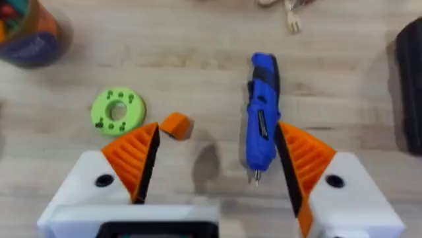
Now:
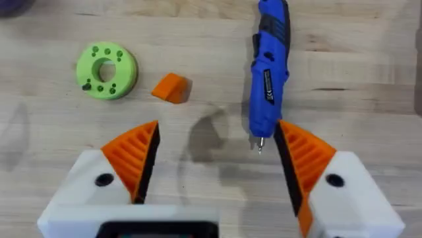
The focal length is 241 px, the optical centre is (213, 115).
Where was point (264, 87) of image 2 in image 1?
[258, 125]
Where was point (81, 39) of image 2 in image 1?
[99, 85]
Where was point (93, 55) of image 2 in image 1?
[107, 97]
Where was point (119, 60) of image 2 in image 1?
[130, 102]
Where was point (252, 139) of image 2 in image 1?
[249, 173]
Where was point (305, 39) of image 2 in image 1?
[293, 87]
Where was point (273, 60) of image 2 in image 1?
[265, 102]
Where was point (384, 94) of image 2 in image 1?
[368, 133]
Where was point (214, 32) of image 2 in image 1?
[214, 80]
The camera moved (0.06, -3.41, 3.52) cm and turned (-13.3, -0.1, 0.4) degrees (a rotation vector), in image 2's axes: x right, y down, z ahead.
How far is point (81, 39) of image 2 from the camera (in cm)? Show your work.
Same point in image 1: (99, 85)
Lens distortion: small
Without the rotation = (99, 85) rotated by (13.3, 0.1, -0.4) degrees = (92, 26)
Shift in y = 26 - 39 = -13 px
Pixels from centre = 26 - 115 = -89 px
Depth = (focal length * move down - pixels from centre * move ahead) / shift = (241 * (-3.41) - (-89) * 3.52) / (-13) = (-821.81 - (-313.28)) / (-13) = -508.53 / (-13) = 39.1 cm
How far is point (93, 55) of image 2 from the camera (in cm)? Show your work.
Same point in image 1: (107, 97)
Lens distortion: small
Without the rotation = (107, 97) rotated by (13.3, 0.1, -0.4) degrees = (102, 40)
Shift in y = 40 - 55 = -15 px
Pixels from centre = 40 - 115 = -75 px
Depth = (focal length * move down - pixels from centre * move ahead) / shift = (241 * (-3.41) - (-75) * 3.52) / (-15) = (-821.81 - (-264)) / (-15) = -557.81 / (-15) = 37.2 cm
